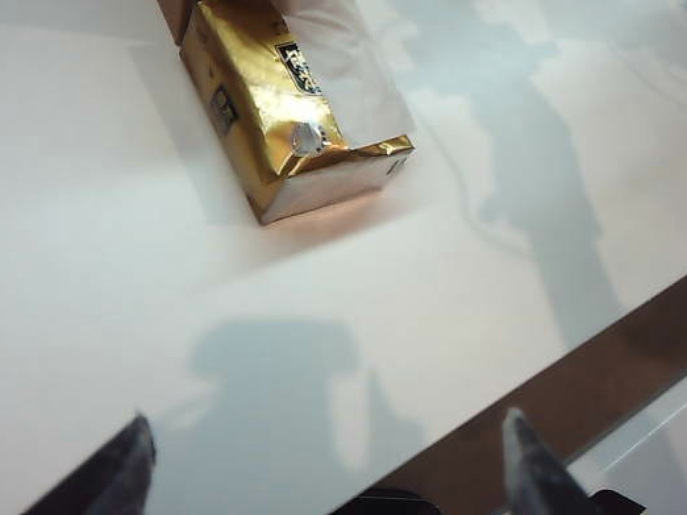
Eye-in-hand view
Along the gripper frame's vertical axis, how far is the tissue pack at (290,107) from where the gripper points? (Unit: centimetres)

down: 4.4

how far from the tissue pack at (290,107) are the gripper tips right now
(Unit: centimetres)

27.9

